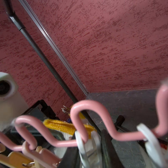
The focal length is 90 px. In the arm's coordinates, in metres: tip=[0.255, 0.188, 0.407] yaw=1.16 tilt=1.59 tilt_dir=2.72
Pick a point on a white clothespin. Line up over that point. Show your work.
White clothespin: pixel (82, 147)
Where the gripper would land: (91, 136)
Offset right in the picture ≈ 0.002 m
Offset up in the picture ≈ -0.021 m
Picture right, in the arm's axes = (cos(yaw), sin(yaw)) = (cos(1.16), sin(1.16)) = (0.399, 0.917)
Picture up, in the arm's axes = (-sin(yaw), cos(yaw)) = (-0.917, 0.399)
Move = offset right * picture right + offset up * picture up = 0.002 * (0.399, 0.917) + (-0.021) * (-0.917, 0.399) = (0.020, -0.007) m
Goal = tip + move = (0.255, 0.188) + (0.020, -0.007) = (0.275, 0.181) m
Distance to move = sqrt(0.020^2 + (-0.007)^2) = 0.021 m
Lined up before the move (within 0.02 m)? 0.021 >= 0.02, so no
